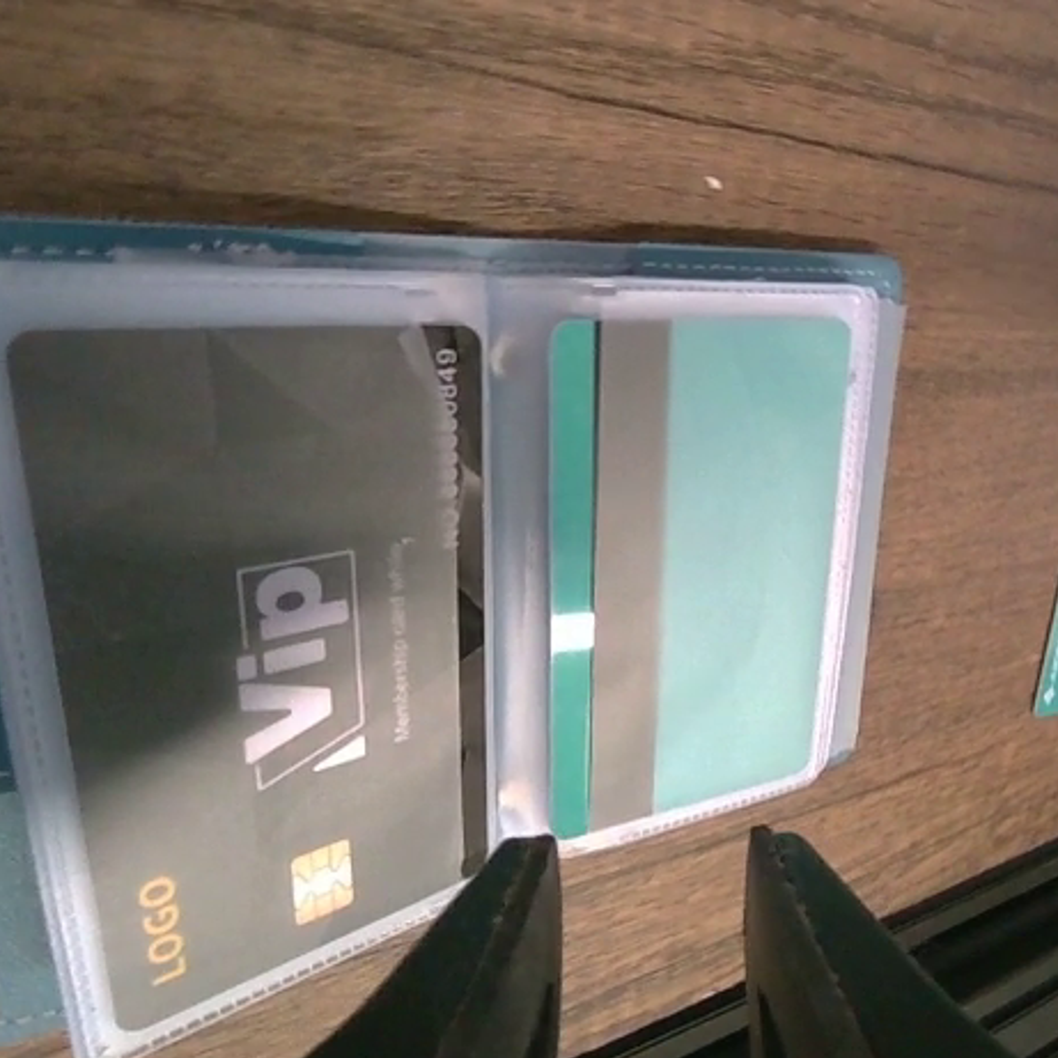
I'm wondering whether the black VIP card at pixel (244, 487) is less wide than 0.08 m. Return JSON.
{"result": true}
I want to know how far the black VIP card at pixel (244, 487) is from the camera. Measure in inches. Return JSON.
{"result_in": 4.1}
